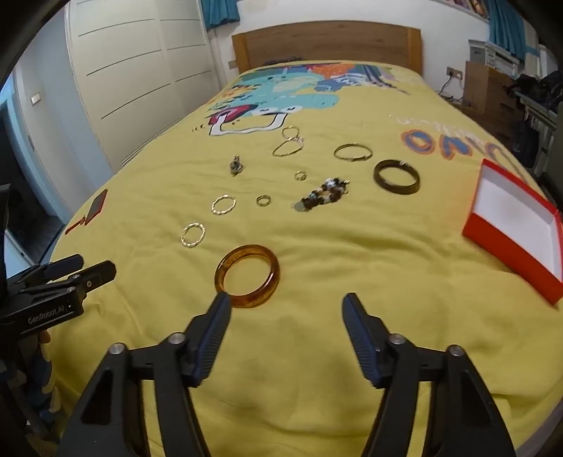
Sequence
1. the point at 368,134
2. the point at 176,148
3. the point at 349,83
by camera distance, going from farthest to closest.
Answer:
the point at 349,83 → the point at 176,148 → the point at 368,134

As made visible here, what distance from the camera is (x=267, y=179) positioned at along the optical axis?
33.7 centimetres

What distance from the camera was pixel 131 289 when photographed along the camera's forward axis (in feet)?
0.783

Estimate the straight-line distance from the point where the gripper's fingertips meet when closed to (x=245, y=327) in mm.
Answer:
80

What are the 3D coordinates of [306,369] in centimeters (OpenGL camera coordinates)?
(1.6, -10.4, -15.2)

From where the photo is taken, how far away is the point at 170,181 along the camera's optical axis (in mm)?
406

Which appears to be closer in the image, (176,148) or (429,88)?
(176,148)

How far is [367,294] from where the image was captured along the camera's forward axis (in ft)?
0.615

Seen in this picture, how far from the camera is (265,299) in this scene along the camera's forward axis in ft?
0.664

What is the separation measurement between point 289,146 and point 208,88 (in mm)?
1764

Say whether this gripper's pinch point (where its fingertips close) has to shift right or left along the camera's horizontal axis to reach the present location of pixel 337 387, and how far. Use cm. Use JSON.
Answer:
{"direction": "right", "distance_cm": 3.8}

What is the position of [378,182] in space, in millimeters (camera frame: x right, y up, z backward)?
(133, 83, -287)

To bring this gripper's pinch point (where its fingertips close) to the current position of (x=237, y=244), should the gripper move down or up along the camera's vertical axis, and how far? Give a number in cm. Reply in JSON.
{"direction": "up", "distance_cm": 3.0}

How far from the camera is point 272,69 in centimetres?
120.4

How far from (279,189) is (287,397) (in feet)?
0.867

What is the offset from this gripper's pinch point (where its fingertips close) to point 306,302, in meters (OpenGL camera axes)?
(0.017, -0.021, -0.064)

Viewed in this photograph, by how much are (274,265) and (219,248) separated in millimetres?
83

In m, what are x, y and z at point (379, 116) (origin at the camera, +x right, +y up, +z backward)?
(0.251, 0.332, -0.476)

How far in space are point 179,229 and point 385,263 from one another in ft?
0.928

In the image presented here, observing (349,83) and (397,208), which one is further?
(349,83)

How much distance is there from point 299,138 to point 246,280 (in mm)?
326

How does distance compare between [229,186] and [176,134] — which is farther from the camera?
[176,134]

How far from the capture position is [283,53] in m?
1.298

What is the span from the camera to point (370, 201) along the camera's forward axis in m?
0.266

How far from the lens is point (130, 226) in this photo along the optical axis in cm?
33.4

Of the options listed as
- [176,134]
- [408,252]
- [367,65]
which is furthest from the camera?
[367,65]

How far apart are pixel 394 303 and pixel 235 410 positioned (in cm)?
16.7
